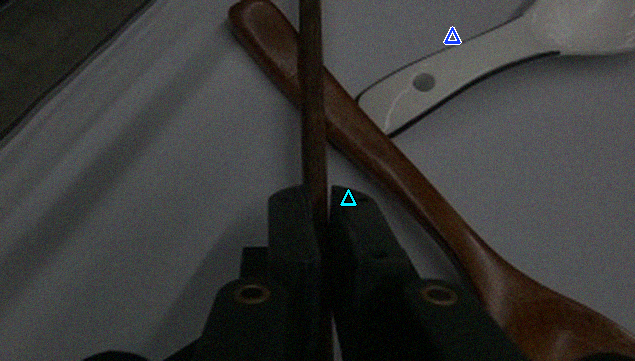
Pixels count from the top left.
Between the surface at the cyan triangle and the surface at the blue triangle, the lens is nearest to the surface at the cyan triangle.
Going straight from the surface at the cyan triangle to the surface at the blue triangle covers 3.6 in.
